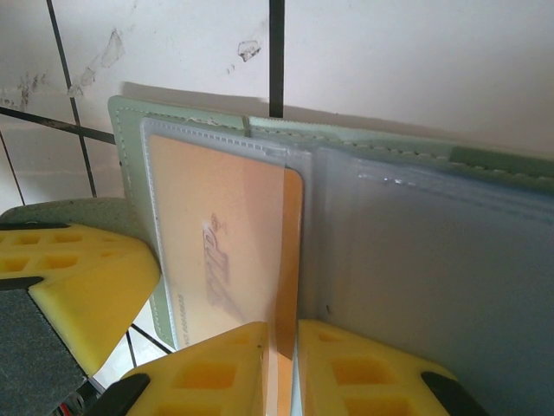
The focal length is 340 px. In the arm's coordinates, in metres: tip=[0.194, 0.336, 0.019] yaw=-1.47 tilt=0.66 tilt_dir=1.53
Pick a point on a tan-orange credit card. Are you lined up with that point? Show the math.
Tan-orange credit card: at (229, 208)
Going straight down, the gripper lands at: (284, 338)
Gap right in the picture ~ -0.017 m
Gap up in the picture ~ 0.035 m
Picture right, in the arm's axes = (cos(yaw), sin(yaw)) = (cos(-1.47), sin(-1.47)) = (0.101, -0.995)
Picture up, in the arm's axes = (-sin(yaw), cos(yaw)) = (0.995, 0.101)
Move = gap right * picture right + gap up * picture up = -0.017 * (0.101, -0.995) + 0.035 * (0.995, 0.101) = (0.033, 0.020) m
Target = tip + move = (0.194, 0.336) + (0.033, 0.020) = (0.227, 0.356) m
Distance to move = sqrt(0.033**2 + 0.020**2) = 0.039 m
Lined up (within 0.02 m)? 0.039 >= 0.02, so no
